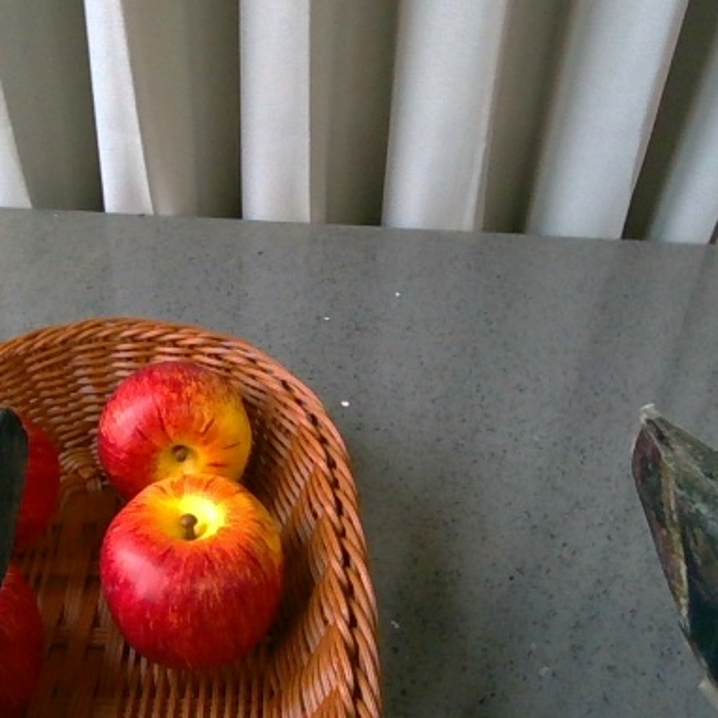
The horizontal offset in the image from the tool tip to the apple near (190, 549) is 0.032 meters to the left.
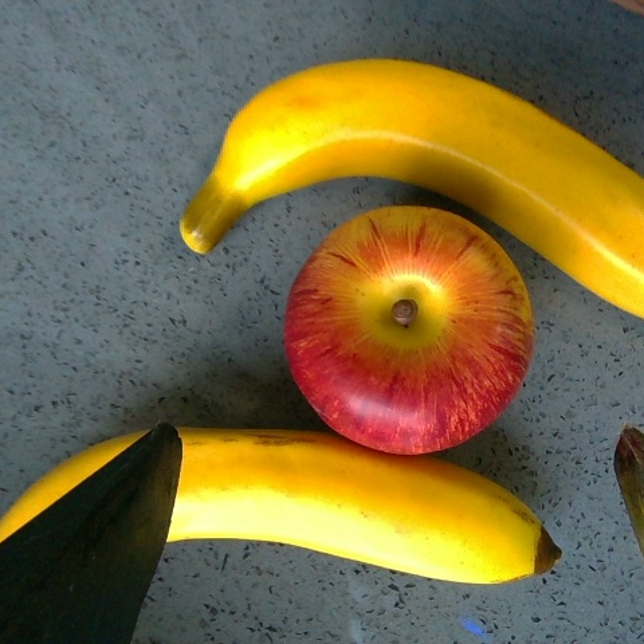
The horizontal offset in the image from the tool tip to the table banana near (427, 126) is 0.020 meters to the right.
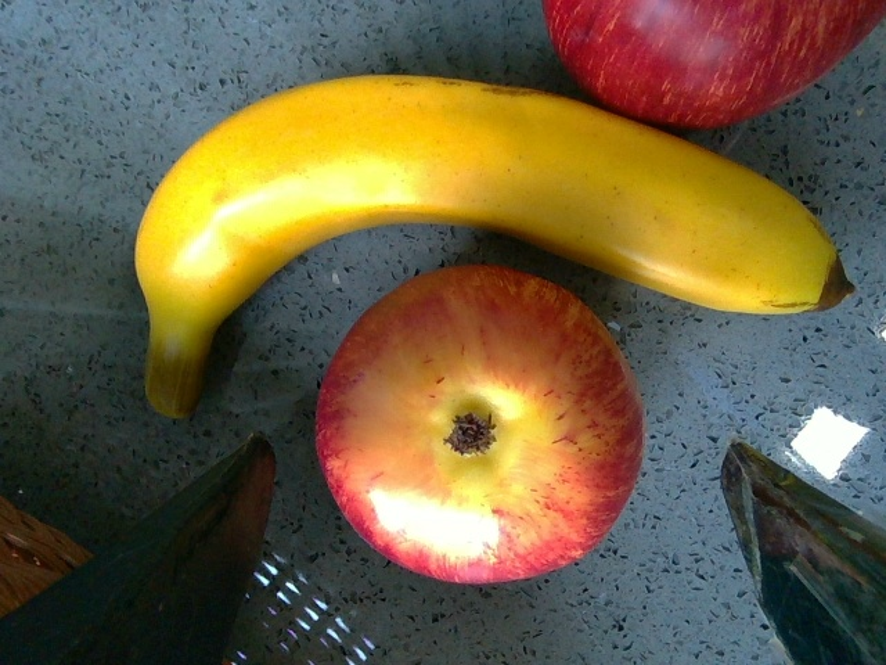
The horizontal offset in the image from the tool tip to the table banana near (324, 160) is 0.037 meters to the left.
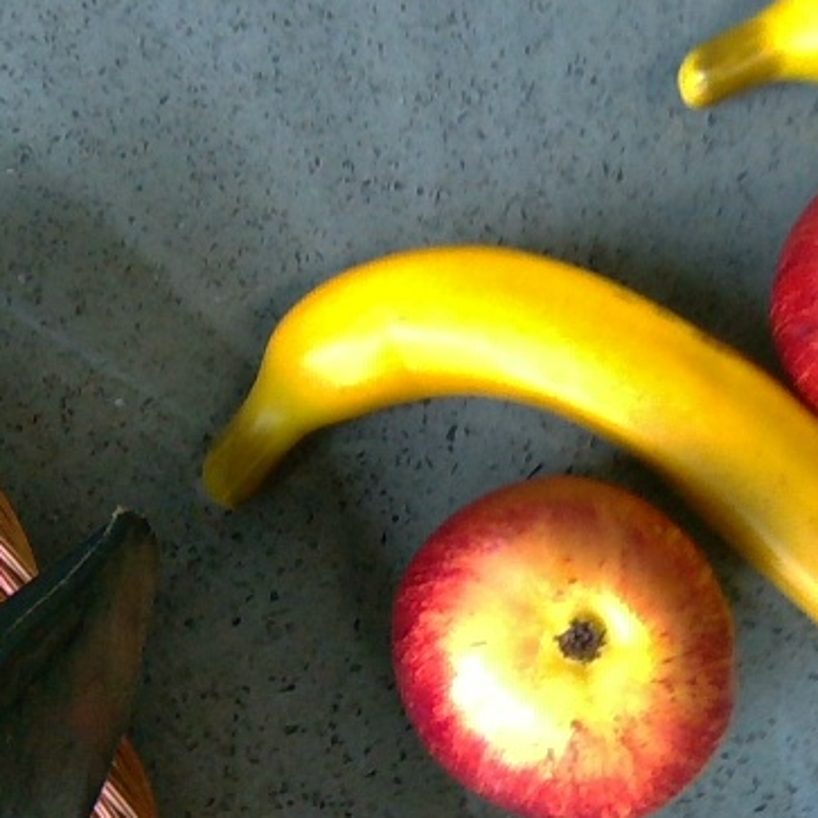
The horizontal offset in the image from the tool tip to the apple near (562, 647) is 0.016 meters to the right.
